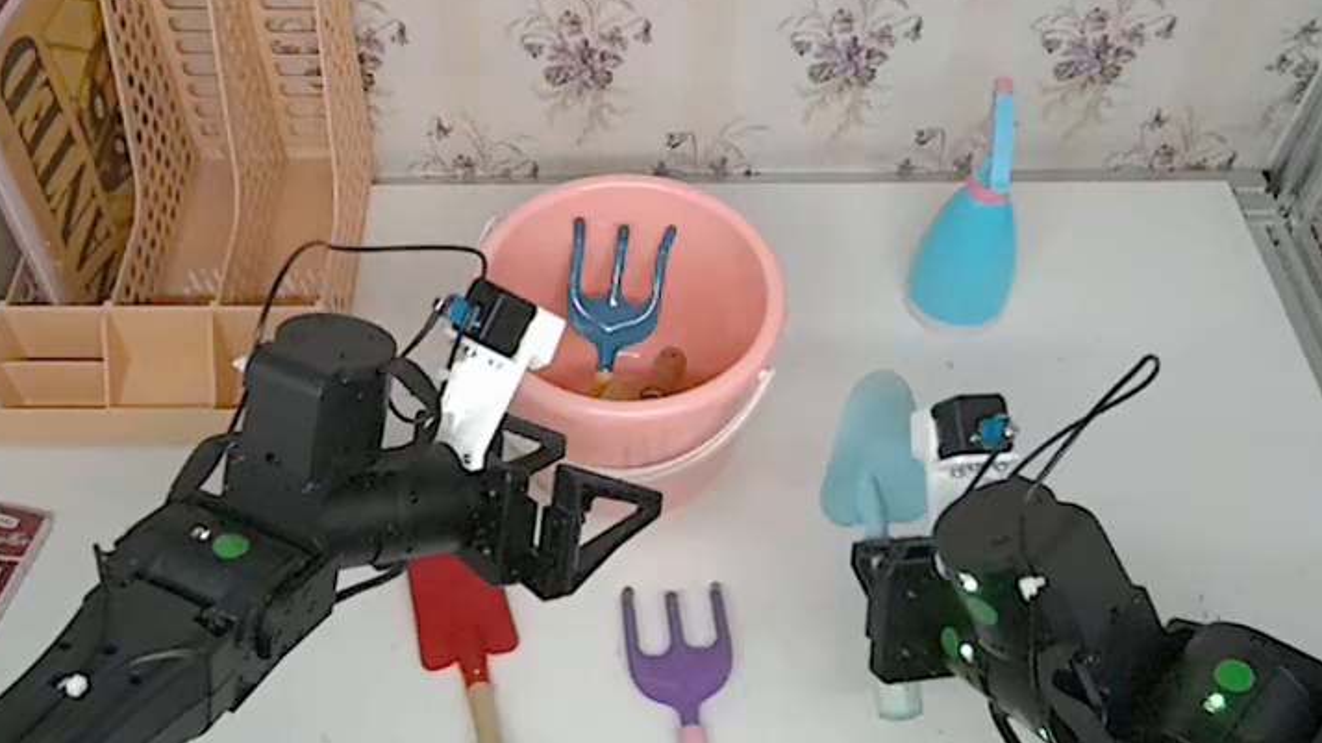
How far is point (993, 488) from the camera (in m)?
0.61
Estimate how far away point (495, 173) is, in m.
1.26
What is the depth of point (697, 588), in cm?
97.2
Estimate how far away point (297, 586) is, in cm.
58.6
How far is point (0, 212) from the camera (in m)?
0.95
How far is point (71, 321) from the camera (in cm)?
101.9
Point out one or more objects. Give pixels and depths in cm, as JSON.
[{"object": "purple fork pink handle", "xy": [680, 675], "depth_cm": 91.5}, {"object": "yellow vintage magazine", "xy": [50, 106], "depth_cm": 96.9}]
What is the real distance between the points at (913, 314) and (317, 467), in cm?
65.0
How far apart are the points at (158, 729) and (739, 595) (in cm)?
51.5
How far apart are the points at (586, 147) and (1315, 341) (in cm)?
65.2
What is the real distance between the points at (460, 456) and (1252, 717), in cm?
37.7
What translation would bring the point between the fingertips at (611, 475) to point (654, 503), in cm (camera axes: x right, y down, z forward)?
2.3, 0.9, -4.5
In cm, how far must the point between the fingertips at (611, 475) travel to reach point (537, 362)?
10.1
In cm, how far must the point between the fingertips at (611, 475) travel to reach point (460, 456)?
10.8
